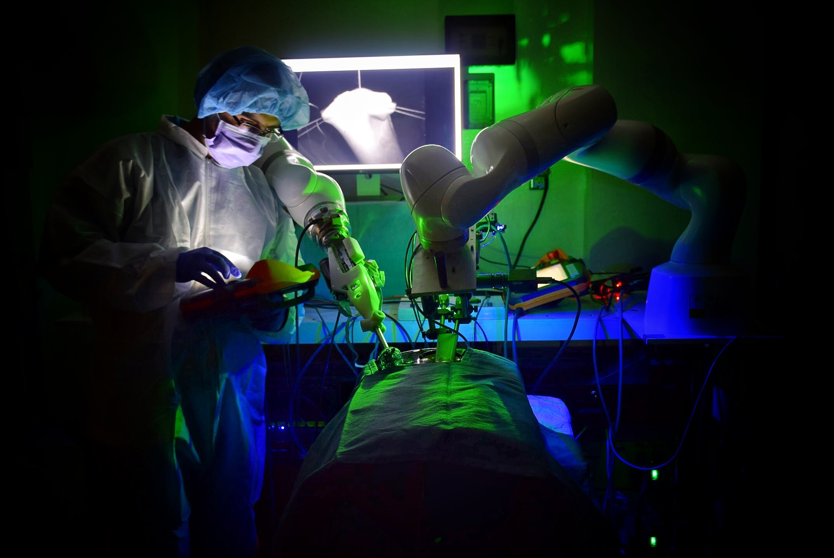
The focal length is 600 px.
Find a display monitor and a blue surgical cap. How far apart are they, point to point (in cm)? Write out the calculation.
Display monitor: at (377, 109), depth ≈ 185.4 cm
Blue surgical cap: at (252, 87), depth ≈ 137.5 cm
Gap across the image ≈ 26.9 cm
Depth gap = 185.4 - 137.5 = 47.9 cm
Straight-line distance = sqrt(gap across the image^2 + depth gap^2) = sqrt(26.9^2 + 47.9^2) = 54.9 cm
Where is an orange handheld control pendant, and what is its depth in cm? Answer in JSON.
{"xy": [256, 290], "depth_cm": 125.4}
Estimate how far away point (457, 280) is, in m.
1.123
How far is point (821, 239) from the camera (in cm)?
155.8
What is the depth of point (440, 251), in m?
1.114
